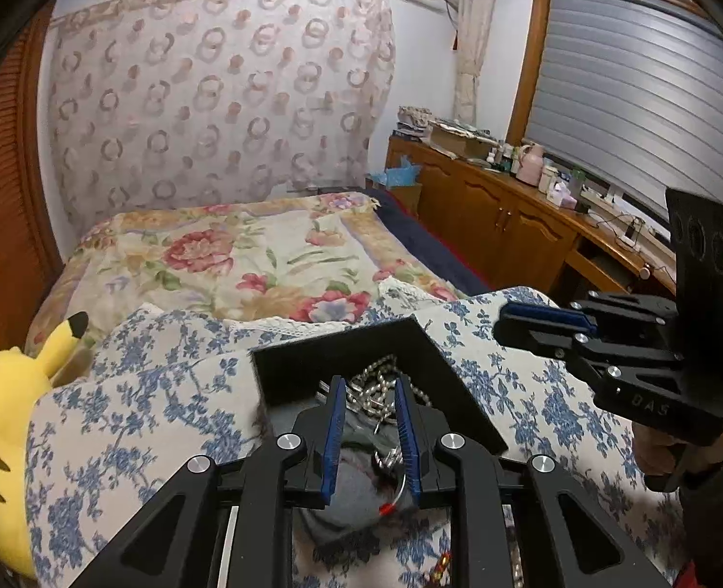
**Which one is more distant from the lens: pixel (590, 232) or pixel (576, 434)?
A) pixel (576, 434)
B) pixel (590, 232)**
B

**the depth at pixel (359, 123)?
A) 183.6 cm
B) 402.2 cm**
A

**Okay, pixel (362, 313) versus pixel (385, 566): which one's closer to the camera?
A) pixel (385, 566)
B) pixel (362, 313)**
A

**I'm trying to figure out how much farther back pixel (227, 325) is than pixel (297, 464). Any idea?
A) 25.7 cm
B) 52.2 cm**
B

